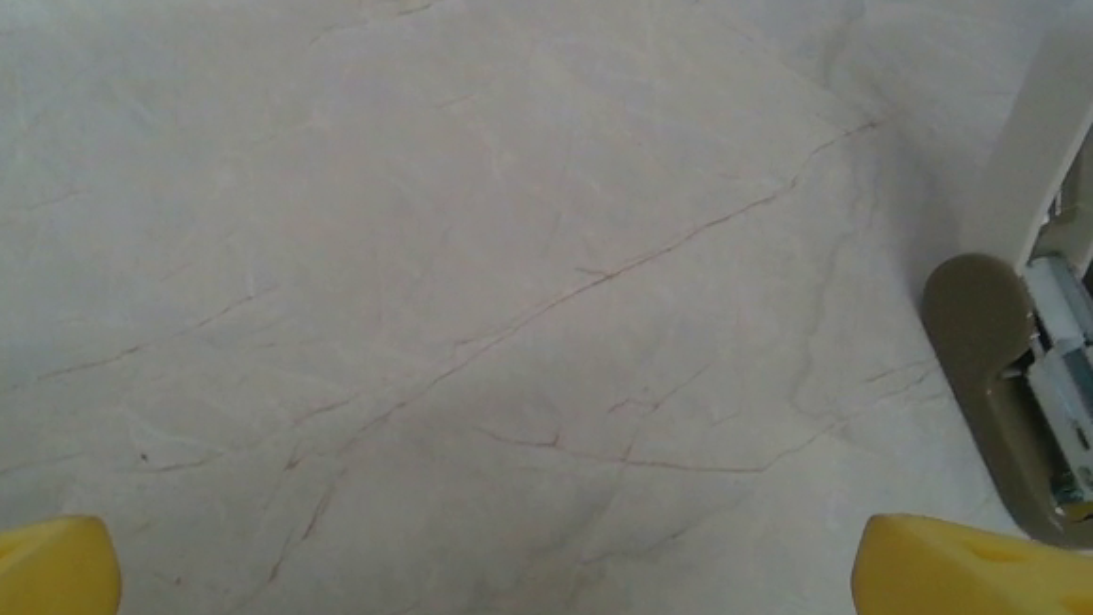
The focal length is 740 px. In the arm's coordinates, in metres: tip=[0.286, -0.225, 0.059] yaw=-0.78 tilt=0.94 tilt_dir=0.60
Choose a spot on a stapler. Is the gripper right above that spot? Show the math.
Stapler: at (1007, 308)
Going straight down, the gripper lands at: (425, 583)
Offset right in the picture ≈ 0.120 m
Offset up in the picture ≈ 0.053 m
Picture right, in the arm's axes = (cos(yaw), sin(yaw)) = (cos(-0.78), sin(-0.78)) = (0.711, -0.703)
Picture up, in the arm's axes = (-sin(yaw), cos(yaw)) = (0.703, 0.711)
Move = offset right × picture right + offset up × picture up = 0.120 × (0.711, -0.703) + 0.053 × (0.703, 0.711) = (0.123, -0.047) m
Goal = tip + move = (0.286, -0.225) + (0.123, -0.047) = (0.409, -0.272) m
Distance to move = √(0.123² + (-0.047)²) = 0.132 m
Lined up (within 0.02 m)? 0.132 ≥ 0.02, so no
